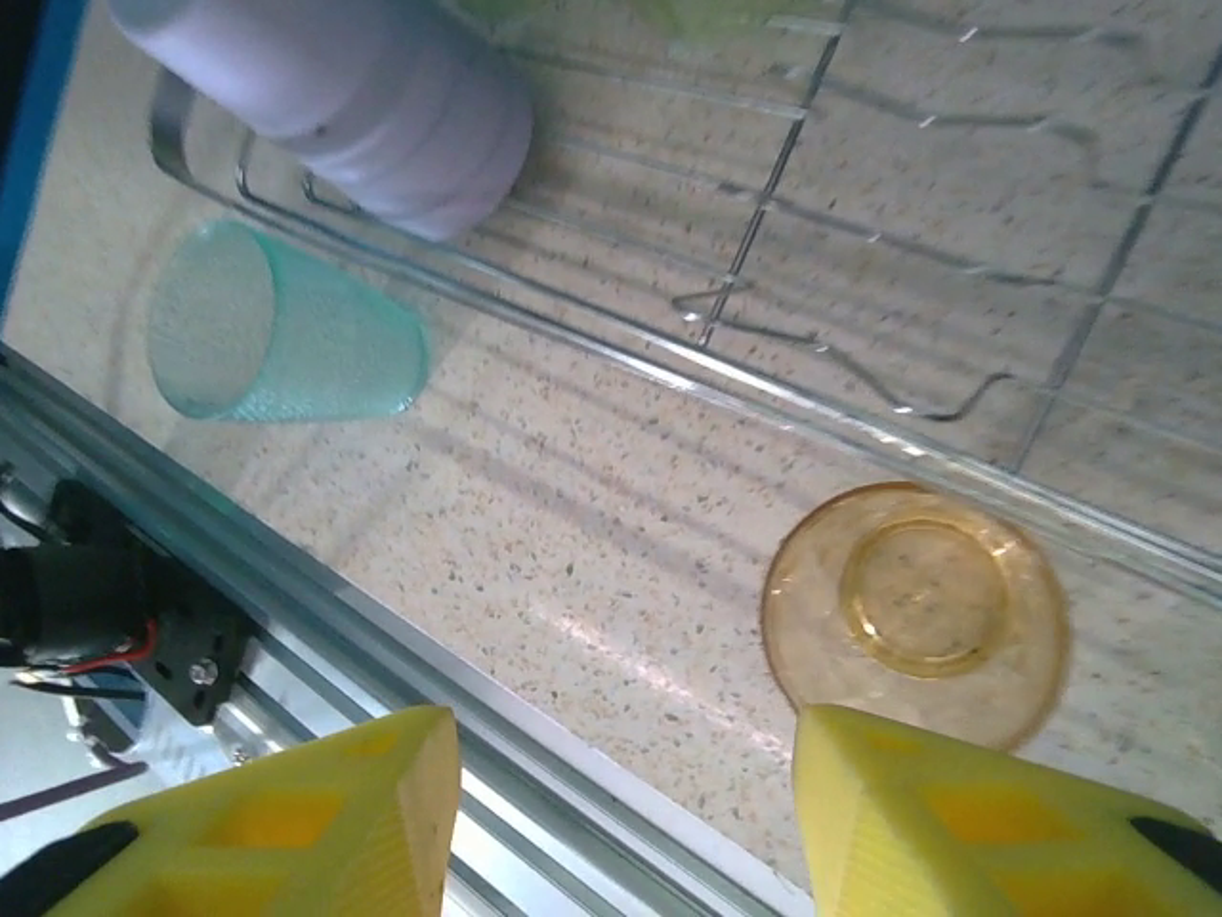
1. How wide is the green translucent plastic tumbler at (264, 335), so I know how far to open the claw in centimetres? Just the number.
6.8
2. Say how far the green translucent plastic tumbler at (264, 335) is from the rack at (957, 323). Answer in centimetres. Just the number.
24.4
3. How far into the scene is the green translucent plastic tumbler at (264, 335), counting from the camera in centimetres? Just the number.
26.8
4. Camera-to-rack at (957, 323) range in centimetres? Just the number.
25.5
